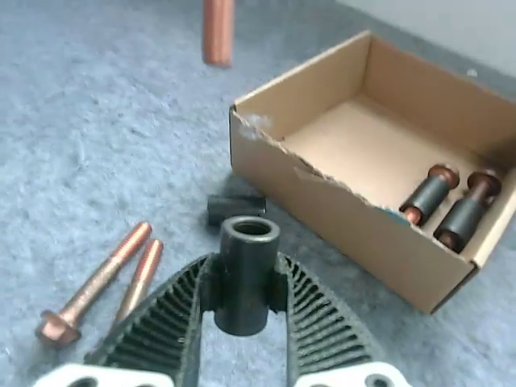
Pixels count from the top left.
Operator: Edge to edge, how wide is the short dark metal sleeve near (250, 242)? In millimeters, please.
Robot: I'd estimate 16mm.
